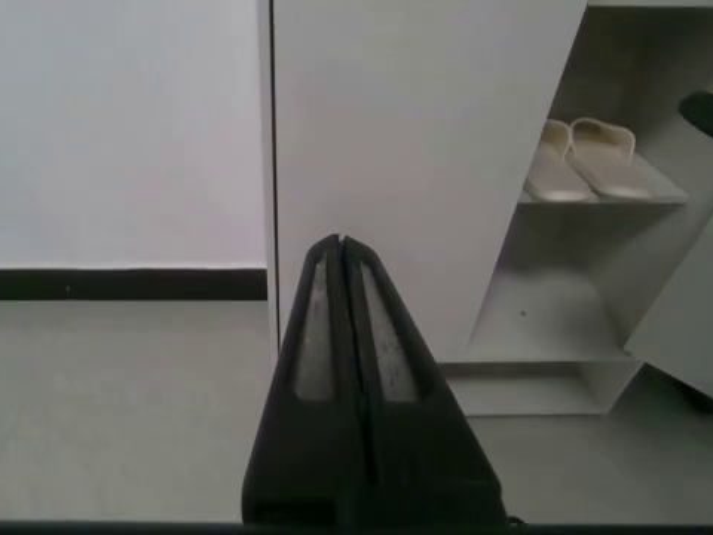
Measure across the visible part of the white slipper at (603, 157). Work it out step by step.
Physical size ≈ 9.3 cm
Edges: (568, 154), (637, 161)
Apparent size = √((637 - 568)² + (161 - 154)²) = 69 px
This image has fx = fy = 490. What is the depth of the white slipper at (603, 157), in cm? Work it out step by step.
Depth = focal length · physical size / apparent size = 490 · 9.3 / 69 = 66.0 cm
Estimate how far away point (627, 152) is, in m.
0.68
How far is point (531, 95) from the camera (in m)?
0.48
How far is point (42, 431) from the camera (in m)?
0.80
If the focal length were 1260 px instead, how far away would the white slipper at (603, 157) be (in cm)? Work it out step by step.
Depth = focal length · physical size / apparent size = 1260 · 9.3 / 69 = 169.8 cm
